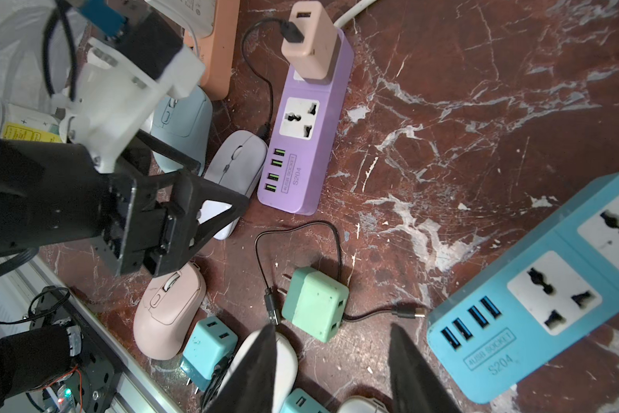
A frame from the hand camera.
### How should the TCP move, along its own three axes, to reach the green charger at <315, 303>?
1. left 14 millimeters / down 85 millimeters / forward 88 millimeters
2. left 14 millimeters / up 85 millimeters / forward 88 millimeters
1

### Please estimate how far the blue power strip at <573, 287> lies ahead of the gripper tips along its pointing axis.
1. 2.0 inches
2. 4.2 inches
1

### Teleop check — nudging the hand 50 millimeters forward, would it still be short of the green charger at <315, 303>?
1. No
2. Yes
2

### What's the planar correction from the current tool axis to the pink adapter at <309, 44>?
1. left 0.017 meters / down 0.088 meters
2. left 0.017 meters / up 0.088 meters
2

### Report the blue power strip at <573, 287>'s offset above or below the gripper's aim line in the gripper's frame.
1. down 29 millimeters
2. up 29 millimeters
1

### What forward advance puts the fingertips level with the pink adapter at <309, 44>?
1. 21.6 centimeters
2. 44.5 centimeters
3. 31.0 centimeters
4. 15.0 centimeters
4

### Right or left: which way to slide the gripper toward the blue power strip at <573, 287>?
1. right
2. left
1

